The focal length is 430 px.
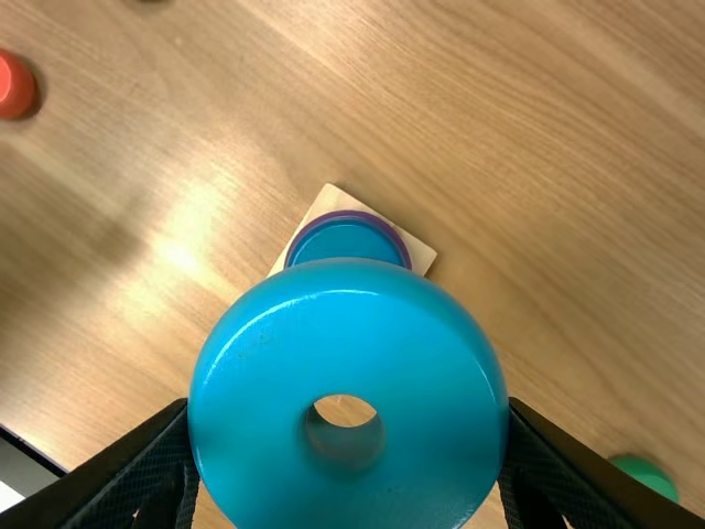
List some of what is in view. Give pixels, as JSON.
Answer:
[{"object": "purple ring", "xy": [403, 251]}, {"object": "smaller blue ring", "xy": [347, 239]}, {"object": "large light blue ring", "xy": [258, 375]}]

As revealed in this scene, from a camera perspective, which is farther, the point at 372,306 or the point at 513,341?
the point at 513,341

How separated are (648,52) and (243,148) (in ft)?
0.88

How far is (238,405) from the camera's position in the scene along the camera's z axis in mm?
79

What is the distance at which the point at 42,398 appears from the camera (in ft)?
1.00

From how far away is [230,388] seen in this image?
0.256 ft

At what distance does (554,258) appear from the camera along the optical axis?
288mm

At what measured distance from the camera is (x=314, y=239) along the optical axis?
9.48 inches

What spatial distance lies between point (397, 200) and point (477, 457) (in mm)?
223

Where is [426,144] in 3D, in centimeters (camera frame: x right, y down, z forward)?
(5.4, -8.0, 28.2)

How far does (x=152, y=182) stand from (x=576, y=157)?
28.4 cm

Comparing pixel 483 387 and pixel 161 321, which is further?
pixel 161 321

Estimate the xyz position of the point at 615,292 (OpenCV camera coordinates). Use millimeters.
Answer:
(184, 18, 289)

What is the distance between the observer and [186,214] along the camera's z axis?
29.0 cm

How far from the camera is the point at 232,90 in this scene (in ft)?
0.92

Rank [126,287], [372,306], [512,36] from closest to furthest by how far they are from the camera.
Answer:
1. [372,306]
2. [512,36]
3. [126,287]

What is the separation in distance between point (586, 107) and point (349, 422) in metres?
0.27

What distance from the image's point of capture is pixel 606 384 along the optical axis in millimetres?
296
